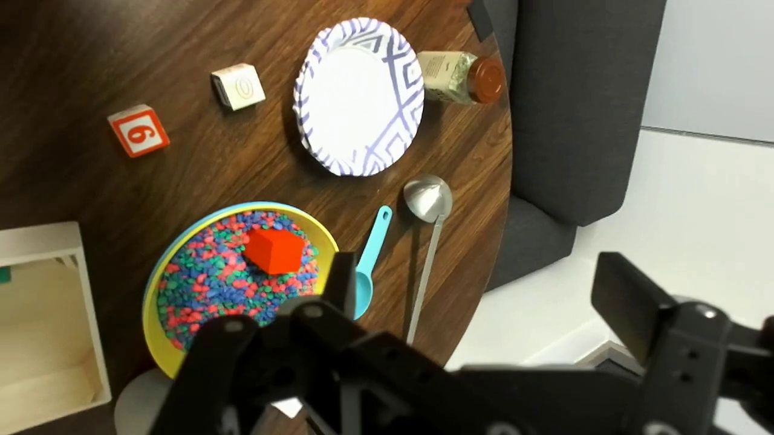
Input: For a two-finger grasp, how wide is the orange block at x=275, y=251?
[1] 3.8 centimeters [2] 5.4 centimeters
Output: [1]
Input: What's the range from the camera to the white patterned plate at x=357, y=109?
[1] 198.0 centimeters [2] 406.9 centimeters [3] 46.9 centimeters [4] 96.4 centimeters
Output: [3]
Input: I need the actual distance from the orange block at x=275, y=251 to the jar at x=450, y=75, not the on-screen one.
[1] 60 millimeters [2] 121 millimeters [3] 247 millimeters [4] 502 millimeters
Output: [3]
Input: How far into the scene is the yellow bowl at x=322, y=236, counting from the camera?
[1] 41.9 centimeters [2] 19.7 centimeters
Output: [1]
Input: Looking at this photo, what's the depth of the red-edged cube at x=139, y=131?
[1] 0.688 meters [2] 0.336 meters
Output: [2]
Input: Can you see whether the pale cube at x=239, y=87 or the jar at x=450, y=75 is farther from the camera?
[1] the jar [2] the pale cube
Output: [1]
